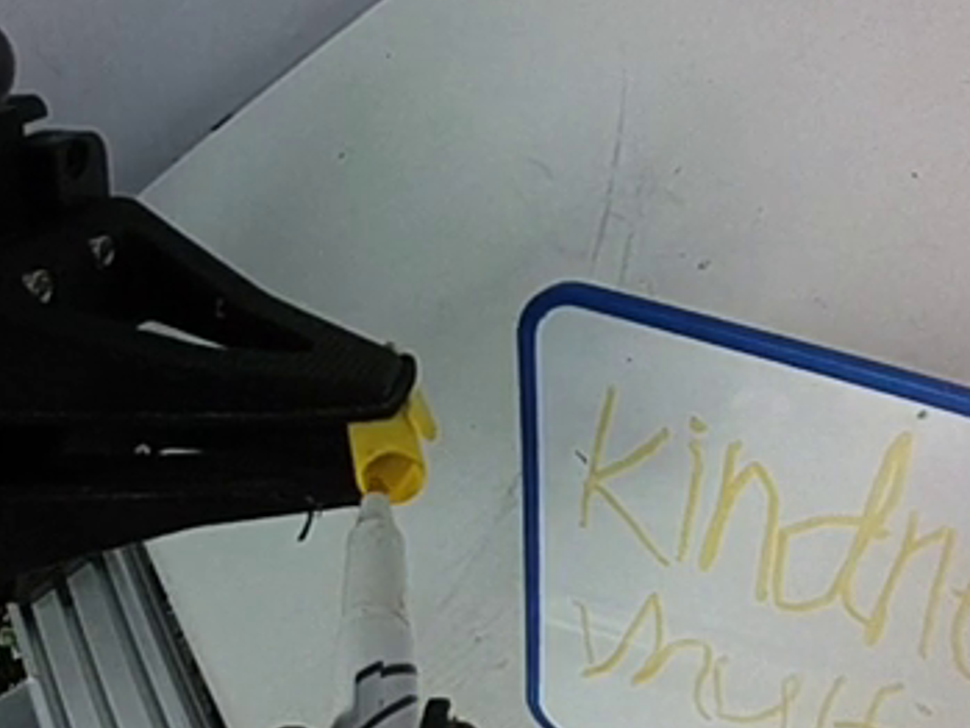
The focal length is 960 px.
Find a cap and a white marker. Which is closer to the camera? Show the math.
Cap: pixel (390, 445), depth ≈ 15.1 cm
White marker: pixel (382, 632), depth ≈ 10.8 cm
Depths: 10.8 < 15.1
Answer: white marker
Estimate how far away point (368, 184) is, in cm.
58.9
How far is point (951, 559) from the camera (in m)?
0.20
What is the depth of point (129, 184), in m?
0.72
